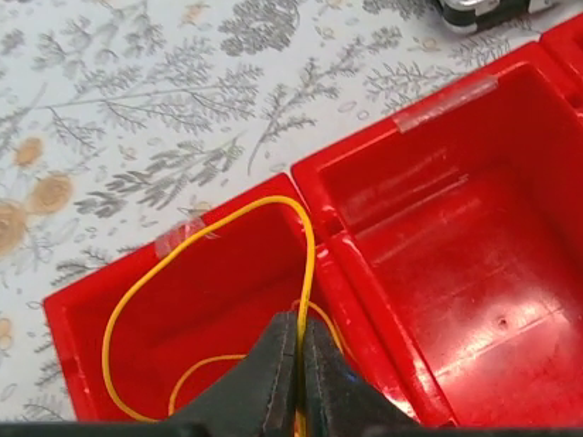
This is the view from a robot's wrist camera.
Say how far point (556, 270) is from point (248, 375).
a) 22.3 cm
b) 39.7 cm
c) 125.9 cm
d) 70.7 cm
a) 22.3 cm
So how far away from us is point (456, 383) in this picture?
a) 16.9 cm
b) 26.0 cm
b) 26.0 cm
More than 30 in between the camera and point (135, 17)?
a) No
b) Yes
a) No
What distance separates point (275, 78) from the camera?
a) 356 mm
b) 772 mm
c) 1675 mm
a) 356 mm
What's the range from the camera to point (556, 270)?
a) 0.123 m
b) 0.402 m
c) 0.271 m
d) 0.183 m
c) 0.271 m
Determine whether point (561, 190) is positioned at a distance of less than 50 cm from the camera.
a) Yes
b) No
a) Yes
